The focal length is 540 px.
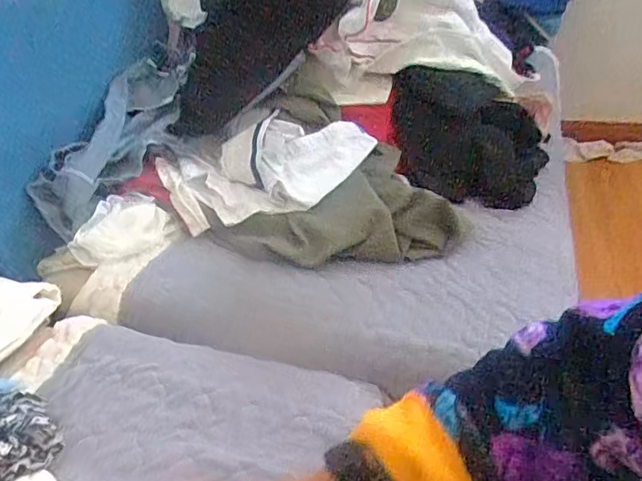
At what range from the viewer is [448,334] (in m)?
0.549

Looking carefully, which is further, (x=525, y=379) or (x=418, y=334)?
(x=418, y=334)

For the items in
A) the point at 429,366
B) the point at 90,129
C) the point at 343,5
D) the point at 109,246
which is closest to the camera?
the point at 429,366

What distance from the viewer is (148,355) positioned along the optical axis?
1.842ft

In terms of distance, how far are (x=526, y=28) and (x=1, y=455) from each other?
136.6cm

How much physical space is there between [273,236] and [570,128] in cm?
135.6

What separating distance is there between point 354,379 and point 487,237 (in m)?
0.273

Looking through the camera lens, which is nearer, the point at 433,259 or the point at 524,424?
the point at 524,424

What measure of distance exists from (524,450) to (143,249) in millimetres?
544

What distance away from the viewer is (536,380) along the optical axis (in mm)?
296

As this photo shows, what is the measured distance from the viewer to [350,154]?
30.88 inches

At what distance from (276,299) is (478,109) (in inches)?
18.91

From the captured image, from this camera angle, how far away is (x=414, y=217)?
68.4cm

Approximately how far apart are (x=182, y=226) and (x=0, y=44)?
0.336 m

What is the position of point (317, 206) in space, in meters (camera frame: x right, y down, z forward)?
(-0.005, -0.044, 0.686)

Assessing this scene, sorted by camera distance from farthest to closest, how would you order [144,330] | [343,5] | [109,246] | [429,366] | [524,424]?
[343,5] → [109,246] → [144,330] → [429,366] → [524,424]

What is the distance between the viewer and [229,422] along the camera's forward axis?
48.7 cm

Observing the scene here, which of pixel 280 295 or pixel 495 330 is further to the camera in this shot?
pixel 280 295

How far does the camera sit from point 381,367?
54.1 cm

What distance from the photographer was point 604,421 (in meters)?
0.276

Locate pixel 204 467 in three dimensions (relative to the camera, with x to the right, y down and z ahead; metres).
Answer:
(-0.098, 0.191, 0.446)

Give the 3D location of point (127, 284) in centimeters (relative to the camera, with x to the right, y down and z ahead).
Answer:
(-23.6, 5.3, 64.6)

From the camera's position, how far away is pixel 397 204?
0.685 meters
